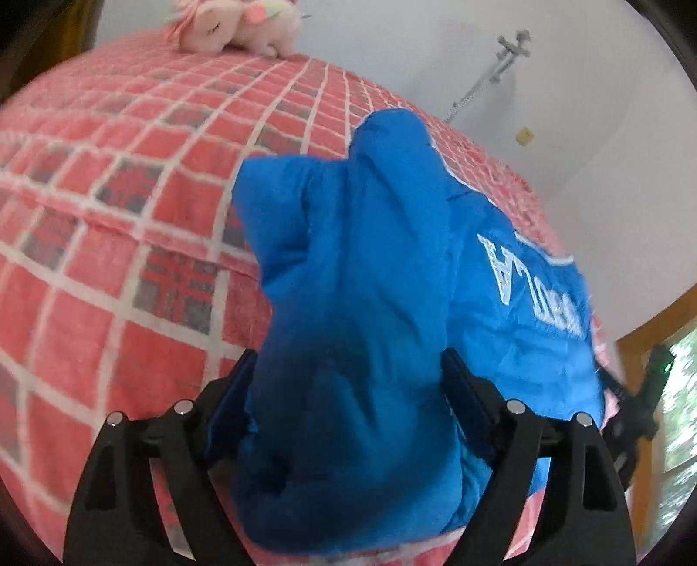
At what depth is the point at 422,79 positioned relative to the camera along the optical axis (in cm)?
95.6

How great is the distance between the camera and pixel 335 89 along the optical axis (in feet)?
1.29

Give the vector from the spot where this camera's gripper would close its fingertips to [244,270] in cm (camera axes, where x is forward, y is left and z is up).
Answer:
(0.5, 5.5, 4.3)

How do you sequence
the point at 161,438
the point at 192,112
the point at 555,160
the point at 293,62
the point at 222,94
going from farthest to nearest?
1. the point at 555,160
2. the point at 293,62
3. the point at 222,94
4. the point at 192,112
5. the point at 161,438

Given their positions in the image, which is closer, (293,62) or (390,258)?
(390,258)

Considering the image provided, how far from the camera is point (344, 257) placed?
0.11 metres

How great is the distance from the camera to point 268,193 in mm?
125

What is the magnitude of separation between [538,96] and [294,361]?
5.393ft

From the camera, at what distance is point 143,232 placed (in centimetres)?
11.3

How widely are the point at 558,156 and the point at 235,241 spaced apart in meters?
1.84

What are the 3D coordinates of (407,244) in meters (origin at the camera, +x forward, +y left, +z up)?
(0.113, -0.026, 0.018)

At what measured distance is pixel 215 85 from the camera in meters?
0.23

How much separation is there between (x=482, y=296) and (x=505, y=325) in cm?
3.0

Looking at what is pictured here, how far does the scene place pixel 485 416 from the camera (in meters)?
0.07

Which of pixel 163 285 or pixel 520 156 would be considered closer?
pixel 163 285

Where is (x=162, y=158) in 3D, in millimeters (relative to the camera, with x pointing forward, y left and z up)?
(143, 136, 92)

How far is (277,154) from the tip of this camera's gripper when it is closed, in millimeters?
174

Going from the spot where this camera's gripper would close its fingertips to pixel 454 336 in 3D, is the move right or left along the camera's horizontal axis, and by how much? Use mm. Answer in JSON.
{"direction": "right", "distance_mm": 57}

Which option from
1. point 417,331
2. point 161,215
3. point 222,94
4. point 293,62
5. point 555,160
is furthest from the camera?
point 555,160

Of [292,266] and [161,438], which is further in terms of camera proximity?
[292,266]

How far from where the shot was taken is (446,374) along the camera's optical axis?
10.0 centimetres

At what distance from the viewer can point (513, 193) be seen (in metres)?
0.64

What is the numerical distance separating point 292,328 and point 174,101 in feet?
0.90

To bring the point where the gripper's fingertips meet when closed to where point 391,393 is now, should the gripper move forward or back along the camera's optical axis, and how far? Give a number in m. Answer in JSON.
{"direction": "back", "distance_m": 0.041}

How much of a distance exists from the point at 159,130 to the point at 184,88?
0.11 metres

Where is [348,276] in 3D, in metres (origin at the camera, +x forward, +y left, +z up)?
(0.106, 0.000, 0.003)

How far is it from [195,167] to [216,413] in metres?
0.16
